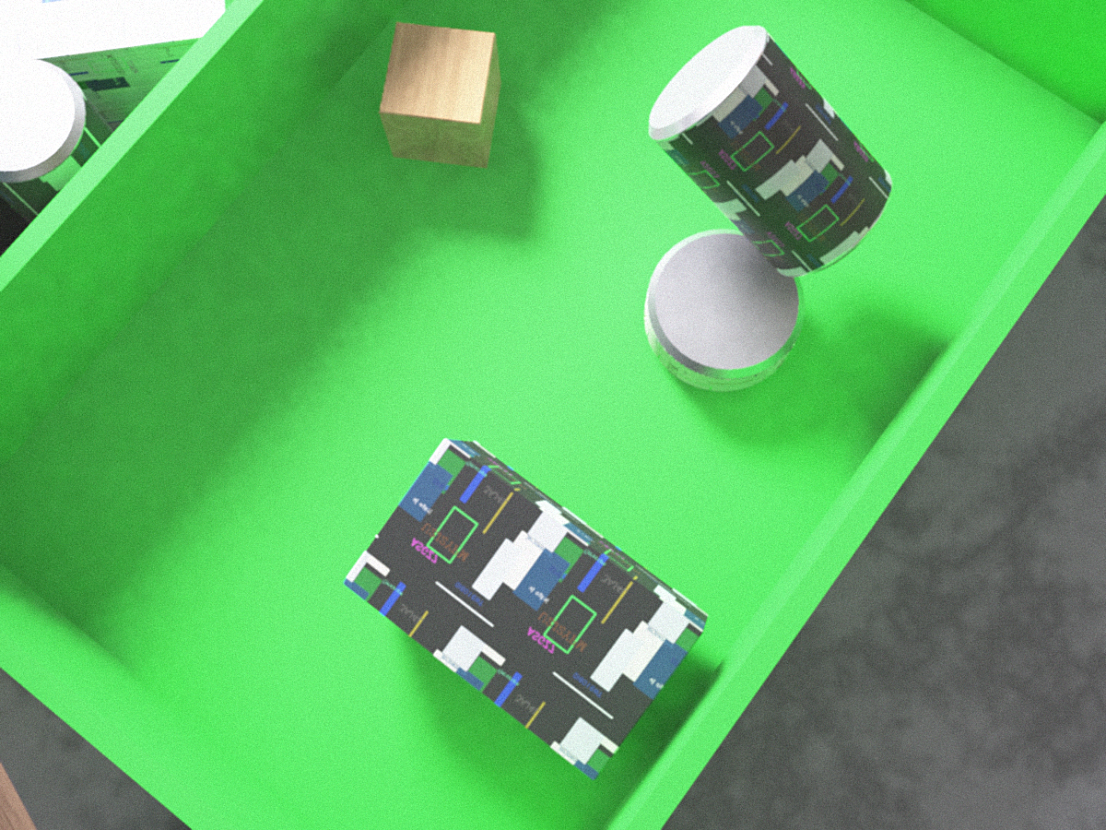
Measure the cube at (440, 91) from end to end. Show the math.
True size ≈ 7.4 cm
Edges: (432, 160), (448, 28)
Size in the image = √((448 − 432)² + (160 − 28)²) = 133 px
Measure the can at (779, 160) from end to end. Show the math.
True size ≈ 12.5 cm
Edges: (688, 63), (859, 245)
Size in the image = √((859 − 688)² + (245 − 63)²) = 250 px
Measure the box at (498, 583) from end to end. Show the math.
True size ≈ 15.3 cm
Edges: (396, 507), (654, 699)
Size in the image = √((654 − 396)² + (699 − 507)²) = 322 px
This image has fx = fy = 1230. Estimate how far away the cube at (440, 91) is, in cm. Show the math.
Distance = focal length × true size / size in the image = 1230 × 7.4 / 133 = 68.4 cm
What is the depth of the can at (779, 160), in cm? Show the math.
Distance = focal length × true size / size in the image = 1230 × 12.5 / 250 = 61.5 cm
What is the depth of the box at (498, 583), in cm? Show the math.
Distance = focal length × true size / size in the image = 1230 × 15.3 / 322 = 58.4 cm
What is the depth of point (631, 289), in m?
0.698
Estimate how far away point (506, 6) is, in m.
0.742
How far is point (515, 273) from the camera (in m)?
0.701
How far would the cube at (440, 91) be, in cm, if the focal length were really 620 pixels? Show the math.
Distance = focal length × true size / size in the image = 620 × 7.4 / 133 = 34.5 cm
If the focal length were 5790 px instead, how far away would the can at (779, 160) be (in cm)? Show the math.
Distance = focal length × true size / size in the image = 5790 × 12.5 / 250 = 289.5 cm
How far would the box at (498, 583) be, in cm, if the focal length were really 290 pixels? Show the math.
Distance = focal length × true size / size in the image = 290 × 15.3 / 322 = 13.8 cm
